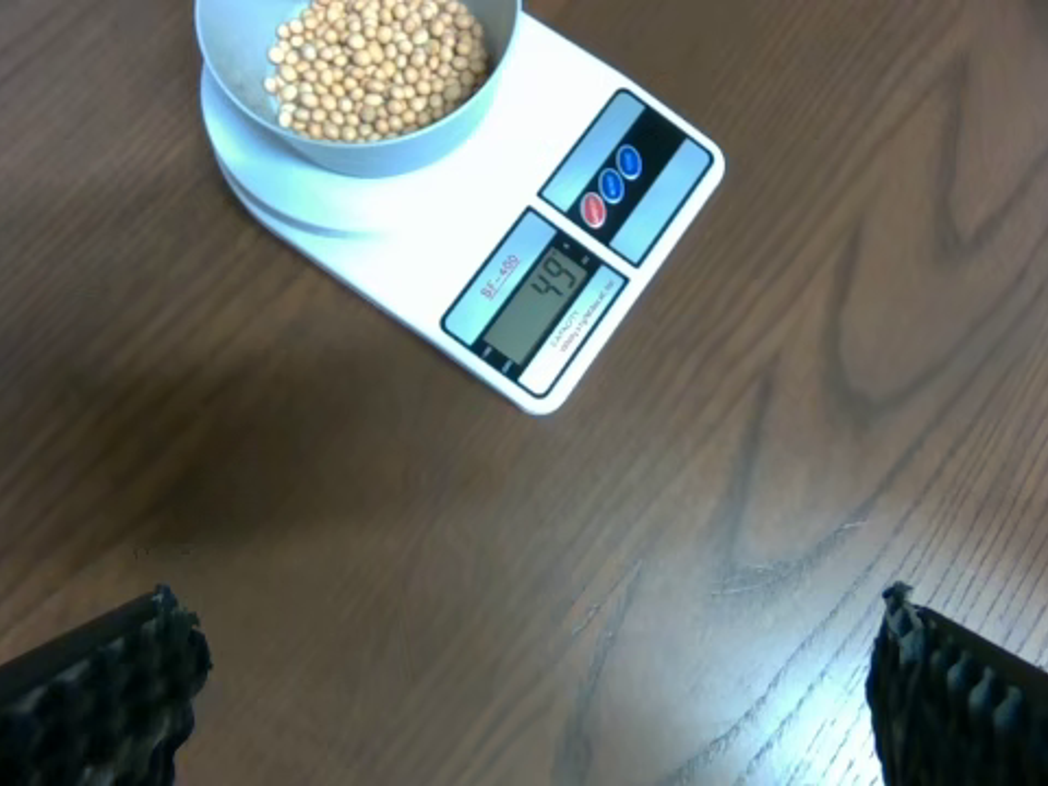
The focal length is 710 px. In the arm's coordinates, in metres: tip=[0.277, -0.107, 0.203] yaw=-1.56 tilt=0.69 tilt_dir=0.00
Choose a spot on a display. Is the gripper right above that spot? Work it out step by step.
Display: at (553, 282)
Where the gripper would land: (534, 589)
Gap right in the picture ≈ 0.007 m
Gap up in the picture ≈ 0.129 m
Picture right, in the arm's axes = (cos(yaw), sin(yaw)) = (cos(-1.56), sin(-1.56)) = (0.011, -1.000)
Picture up, in the arm's axes = (-sin(yaw), cos(yaw)) = (1.000, 0.011)
Move = gap right × picture right + gap up × picture up = 0.007 × (0.011, -1.000) + 0.129 × (1.000, 0.011) = (0.129, -0.006) m
Target = tip + move = (0.277, -0.107) + (0.129, -0.006) = (0.406, -0.113) m
Distance to move = √(0.129² + (-0.006)²) = 0.129 m
Lined up (within 0.02 m)? 0.129 ≥ 0.02, so no
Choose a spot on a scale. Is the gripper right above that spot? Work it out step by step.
Scale: at (505, 243)
Where the gripper would land: (534, 589)
Gap right in the picture ≈ -0.013 m
Gap up in the picture ≈ 0.145 m
Picture right, in the arm's axes = (cos(yaw), sin(yaw)) = (cos(-1.56), sin(-1.56)) = (0.011, -1.000)
Picture up, in the arm's axes = (-sin(yaw), cos(yaw)) = (1.000, 0.011)
Move = gap right × picture right + gap up × picture up = -0.013 × (0.011, -1.000) + 0.145 × (1.000, 0.011) = (0.145, 0.015) m
Target = tip + move = (0.277, -0.107) + (0.145, 0.015) = (0.422, -0.092) m
Distance to move = √(0.145² + 0.015²) = 0.146 m
Lined up (within 0.02 m)? 0.146 ≥ 0.02, so no
